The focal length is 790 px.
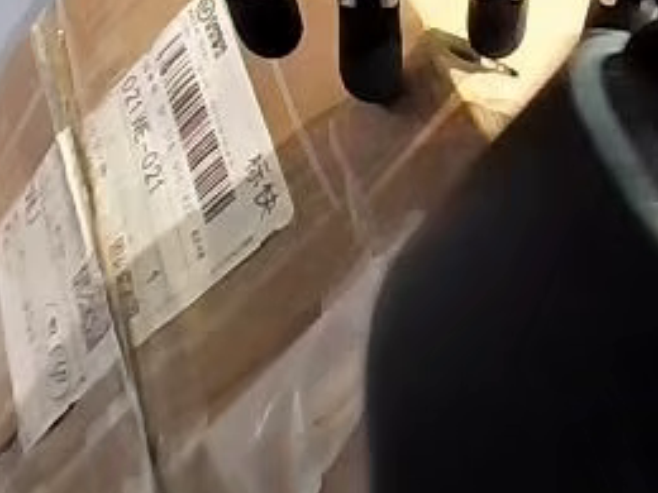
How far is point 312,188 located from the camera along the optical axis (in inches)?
7.46

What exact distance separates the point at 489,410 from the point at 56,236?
0.214 m

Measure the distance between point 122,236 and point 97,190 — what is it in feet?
0.072

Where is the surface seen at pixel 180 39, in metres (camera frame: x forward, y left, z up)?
(0.235, 0.042, 0.060)

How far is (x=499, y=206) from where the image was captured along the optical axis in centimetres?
8.6

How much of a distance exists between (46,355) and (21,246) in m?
0.042

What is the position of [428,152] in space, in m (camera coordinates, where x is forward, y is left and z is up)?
(0.168, -0.022, 0.020)

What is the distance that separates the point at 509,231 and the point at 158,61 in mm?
181

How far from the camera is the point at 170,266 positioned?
0.727 feet

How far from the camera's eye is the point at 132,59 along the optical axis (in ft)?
0.823

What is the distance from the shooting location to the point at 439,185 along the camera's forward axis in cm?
16.4

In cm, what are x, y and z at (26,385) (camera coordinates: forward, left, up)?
(26.3, 9.2, -4.3)

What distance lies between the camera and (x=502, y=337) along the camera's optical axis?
7.8 cm

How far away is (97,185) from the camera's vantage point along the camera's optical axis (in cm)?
25.3

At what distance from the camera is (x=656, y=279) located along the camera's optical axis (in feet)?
0.222

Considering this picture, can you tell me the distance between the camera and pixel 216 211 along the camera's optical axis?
213 mm

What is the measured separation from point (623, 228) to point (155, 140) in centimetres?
18.4

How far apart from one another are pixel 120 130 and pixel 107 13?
4.4cm
